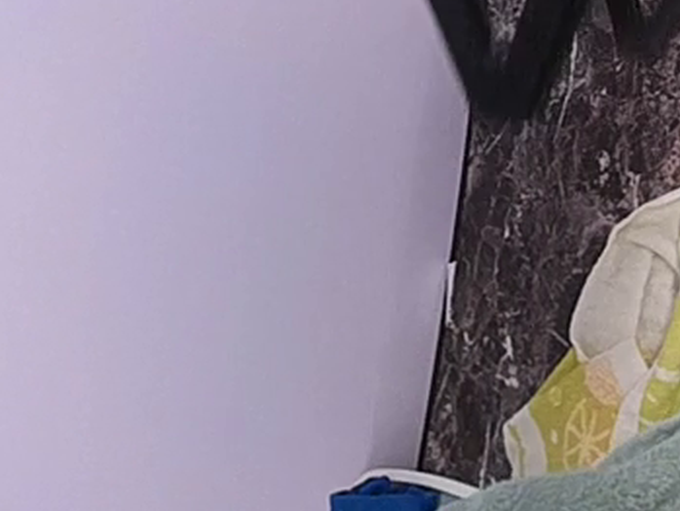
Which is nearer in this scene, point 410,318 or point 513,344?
point 513,344

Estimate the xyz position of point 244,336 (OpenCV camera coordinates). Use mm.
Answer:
(-78, 66, 540)

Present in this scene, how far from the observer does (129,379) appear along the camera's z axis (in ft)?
1.628

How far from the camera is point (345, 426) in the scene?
1.867 feet

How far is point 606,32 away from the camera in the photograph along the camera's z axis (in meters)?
0.476

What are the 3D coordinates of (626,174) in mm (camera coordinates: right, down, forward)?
(197, -57, 430)

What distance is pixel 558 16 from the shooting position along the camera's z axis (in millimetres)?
106

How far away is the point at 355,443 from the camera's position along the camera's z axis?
570 mm

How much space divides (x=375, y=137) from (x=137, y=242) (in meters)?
0.238

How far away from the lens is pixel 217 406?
0.523m

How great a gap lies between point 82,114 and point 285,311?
233mm

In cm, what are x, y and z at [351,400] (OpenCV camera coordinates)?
(1.0, 12.6, 57.4)

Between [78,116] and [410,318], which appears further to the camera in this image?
[410,318]

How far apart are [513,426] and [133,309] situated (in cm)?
29.8

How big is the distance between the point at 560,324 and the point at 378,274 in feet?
0.620

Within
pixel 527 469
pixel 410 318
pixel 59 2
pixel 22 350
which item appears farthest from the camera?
pixel 410 318

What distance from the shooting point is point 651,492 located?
129 millimetres

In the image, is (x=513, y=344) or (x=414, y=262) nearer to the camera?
(x=513, y=344)

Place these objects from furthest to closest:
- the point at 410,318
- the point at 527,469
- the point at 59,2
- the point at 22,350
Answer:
the point at 410,318
the point at 59,2
the point at 22,350
the point at 527,469

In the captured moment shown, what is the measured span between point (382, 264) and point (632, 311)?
260 millimetres

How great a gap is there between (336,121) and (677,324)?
366 mm

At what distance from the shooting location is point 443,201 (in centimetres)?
63.4

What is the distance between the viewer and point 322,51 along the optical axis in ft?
1.965
